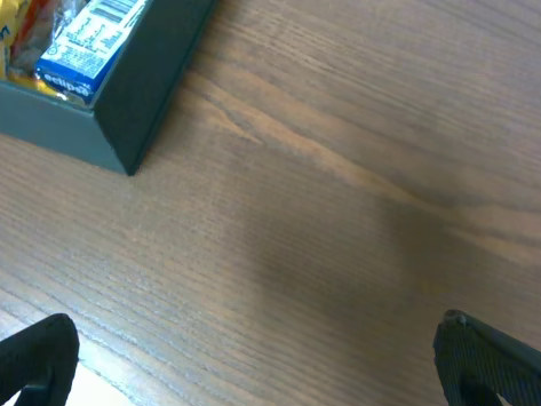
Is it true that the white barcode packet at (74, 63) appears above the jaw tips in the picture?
Yes.

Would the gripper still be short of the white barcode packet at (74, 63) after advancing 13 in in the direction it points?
No.

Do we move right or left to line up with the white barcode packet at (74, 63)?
Left.

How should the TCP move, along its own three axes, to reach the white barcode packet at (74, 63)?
3.7 in to the left, 2.3 in up, 5.4 in forward.

